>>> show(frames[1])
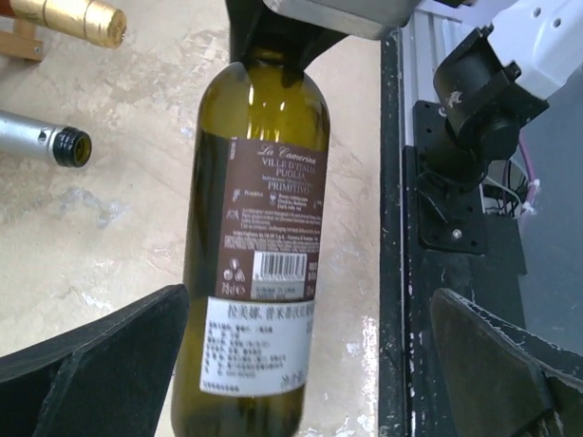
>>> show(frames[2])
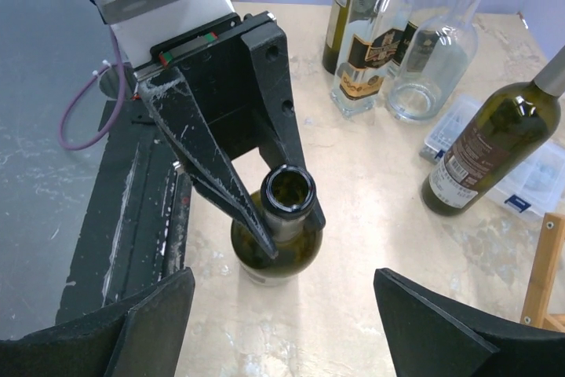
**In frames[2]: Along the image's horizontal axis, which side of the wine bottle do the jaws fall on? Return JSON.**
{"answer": "left"}

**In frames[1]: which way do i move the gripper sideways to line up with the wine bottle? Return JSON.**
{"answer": "left"}

